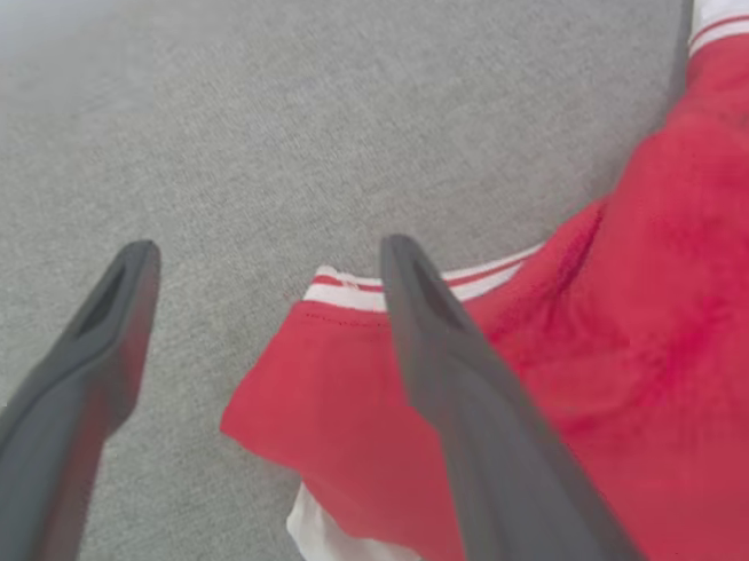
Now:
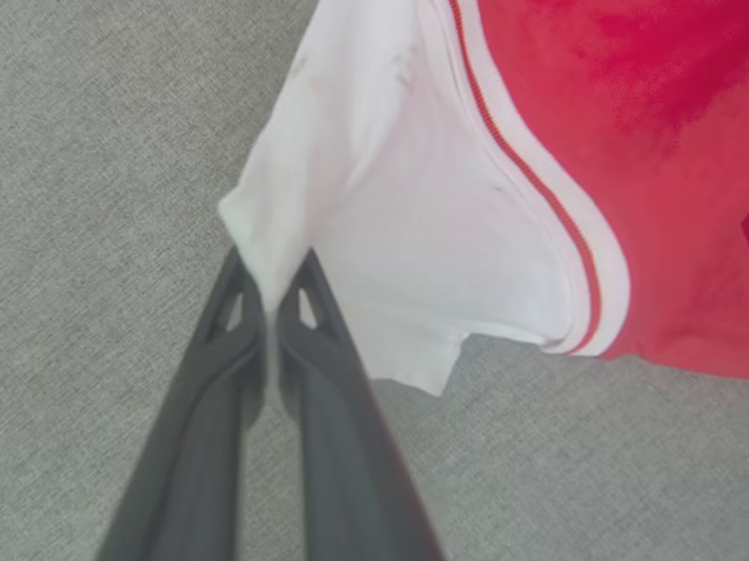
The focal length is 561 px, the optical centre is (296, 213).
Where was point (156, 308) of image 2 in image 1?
[275, 322]
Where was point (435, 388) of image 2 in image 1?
hidden
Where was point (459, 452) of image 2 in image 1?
hidden
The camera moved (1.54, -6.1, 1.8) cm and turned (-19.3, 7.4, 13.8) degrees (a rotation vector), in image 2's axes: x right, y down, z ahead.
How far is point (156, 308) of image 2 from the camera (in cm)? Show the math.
Same point in image 1: (275, 322)
Lens distortion: small
Without the rotation = (275, 322) rotated by (19.3, -7.4, -13.8) degrees = (206, 144)
Parallax in y = 144 − 308 = -164 px
Pixels from centre = 144 − 213 = -69 px
Depth = (focal length × move down − pixels from centre × move ahead) / parallax = (561 × (-6.1) − (-69) × 1.8) / (-164) = (-3422.1 − (-124.2)) / (-164) = -3297.9 / (-164) = 20.1 cm
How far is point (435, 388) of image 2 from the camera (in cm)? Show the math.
Same point in image 1: hidden, so can't triangulate
Depth ≈ 18.2 cm
